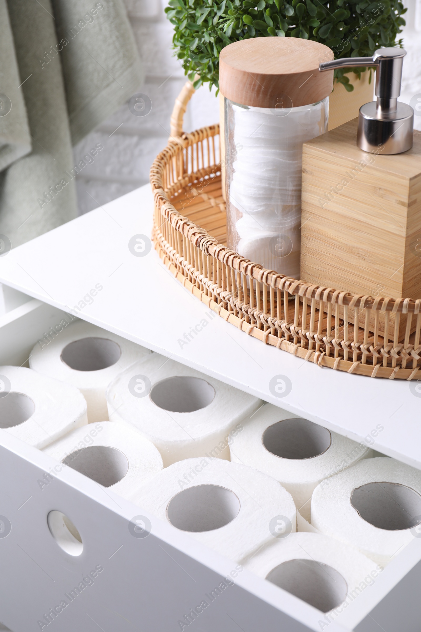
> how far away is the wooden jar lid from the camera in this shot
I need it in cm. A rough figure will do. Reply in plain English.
The camera depth at the wooden jar lid is 71 centimetres.
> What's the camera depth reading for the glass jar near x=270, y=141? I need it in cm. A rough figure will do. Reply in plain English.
Along the camera's viewing axis, the glass jar near x=270, y=141 is 74 centimetres out.
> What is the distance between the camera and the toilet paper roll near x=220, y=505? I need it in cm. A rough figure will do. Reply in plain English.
The distance from the camera to the toilet paper roll near x=220, y=505 is 74 centimetres.
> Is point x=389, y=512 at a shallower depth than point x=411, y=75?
yes
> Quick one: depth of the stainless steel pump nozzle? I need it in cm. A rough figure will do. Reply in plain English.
Measured from the camera, the stainless steel pump nozzle is 70 centimetres away.
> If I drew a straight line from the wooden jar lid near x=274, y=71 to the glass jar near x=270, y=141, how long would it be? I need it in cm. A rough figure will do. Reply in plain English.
The estimated distance from the glass jar near x=270, y=141 to the wooden jar lid near x=274, y=71 is 5 centimetres.
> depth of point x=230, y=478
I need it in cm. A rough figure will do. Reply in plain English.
The estimated depth of point x=230, y=478 from the camera is 73 centimetres.
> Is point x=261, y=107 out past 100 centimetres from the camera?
no
